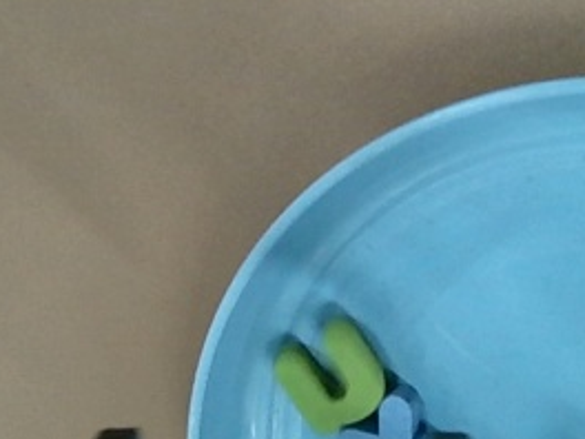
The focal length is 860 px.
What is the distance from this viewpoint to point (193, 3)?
216 mm

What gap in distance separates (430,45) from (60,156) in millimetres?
107

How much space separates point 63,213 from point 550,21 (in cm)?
14.0

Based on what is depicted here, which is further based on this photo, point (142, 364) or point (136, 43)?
point (142, 364)

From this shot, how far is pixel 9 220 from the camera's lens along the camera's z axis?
0.820 feet

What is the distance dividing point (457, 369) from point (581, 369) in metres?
0.029

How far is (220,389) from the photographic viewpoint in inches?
8.44

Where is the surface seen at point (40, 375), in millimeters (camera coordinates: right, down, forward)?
(-74, 46, 259)

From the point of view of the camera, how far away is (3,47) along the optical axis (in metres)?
0.238

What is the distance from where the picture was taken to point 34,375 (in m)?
0.260

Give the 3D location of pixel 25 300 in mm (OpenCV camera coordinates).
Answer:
(-77, 23, 255)

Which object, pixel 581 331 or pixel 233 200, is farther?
pixel 233 200

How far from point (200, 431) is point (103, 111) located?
0.087 metres

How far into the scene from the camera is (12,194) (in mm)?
248

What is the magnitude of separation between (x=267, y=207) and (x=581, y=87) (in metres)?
0.089

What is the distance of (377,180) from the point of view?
0.191 metres

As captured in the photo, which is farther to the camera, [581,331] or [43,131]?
[43,131]

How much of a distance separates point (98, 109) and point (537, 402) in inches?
5.34

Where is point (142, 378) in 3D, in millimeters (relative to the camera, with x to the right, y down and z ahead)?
(-42, 45, 248)

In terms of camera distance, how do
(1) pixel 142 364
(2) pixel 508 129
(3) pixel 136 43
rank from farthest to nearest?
(1) pixel 142 364, (3) pixel 136 43, (2) pixel 508 129

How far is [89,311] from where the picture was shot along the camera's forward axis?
0.248 meters

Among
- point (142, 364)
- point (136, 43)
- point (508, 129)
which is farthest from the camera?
point (142, 364)

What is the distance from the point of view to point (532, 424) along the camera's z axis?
20.8cm
